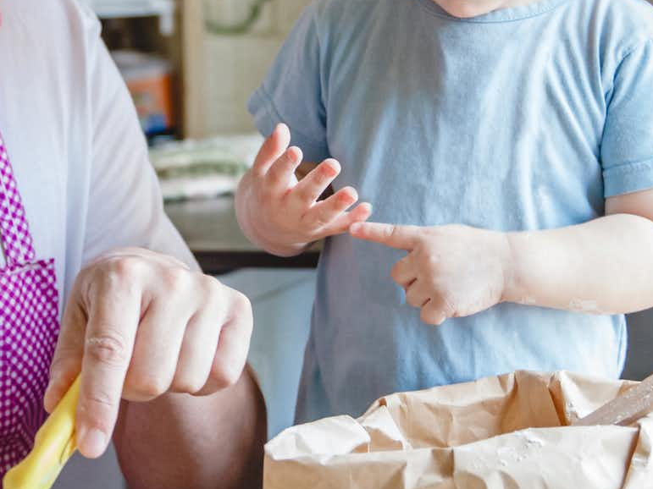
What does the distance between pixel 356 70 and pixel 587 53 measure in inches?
7.6

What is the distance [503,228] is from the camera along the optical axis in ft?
4.61

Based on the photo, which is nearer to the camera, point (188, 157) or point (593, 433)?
point (593, 433)

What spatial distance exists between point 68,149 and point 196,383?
0.36 meters

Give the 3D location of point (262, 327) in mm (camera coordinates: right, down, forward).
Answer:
(-87, 112, 2314)

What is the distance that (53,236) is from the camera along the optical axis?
1.43 m

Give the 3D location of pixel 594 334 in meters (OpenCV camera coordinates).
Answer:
(0.21, 0.07, 1.43)

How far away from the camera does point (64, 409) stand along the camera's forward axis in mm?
1044

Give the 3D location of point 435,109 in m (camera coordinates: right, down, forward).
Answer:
(0.09, -0.11, 1.42)

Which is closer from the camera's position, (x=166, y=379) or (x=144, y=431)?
(x=166, y=379)

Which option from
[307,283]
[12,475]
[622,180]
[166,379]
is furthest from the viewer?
[307,283]

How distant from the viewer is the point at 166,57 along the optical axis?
289 centimetres

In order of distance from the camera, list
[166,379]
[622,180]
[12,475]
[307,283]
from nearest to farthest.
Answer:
[12,475] → [166,379] → [622,180] → [307,283]

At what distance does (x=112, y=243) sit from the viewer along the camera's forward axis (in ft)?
4.84

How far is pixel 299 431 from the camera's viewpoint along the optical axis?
1.04 m

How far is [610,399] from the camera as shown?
3.64 feet

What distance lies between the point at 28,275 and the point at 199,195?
1107 millimetres

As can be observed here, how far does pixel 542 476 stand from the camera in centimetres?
96

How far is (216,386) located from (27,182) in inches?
11.2

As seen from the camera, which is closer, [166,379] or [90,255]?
[166,379]

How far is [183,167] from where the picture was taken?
2.53 metres

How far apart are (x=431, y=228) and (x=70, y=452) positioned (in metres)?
0.36

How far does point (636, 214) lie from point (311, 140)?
0.30m
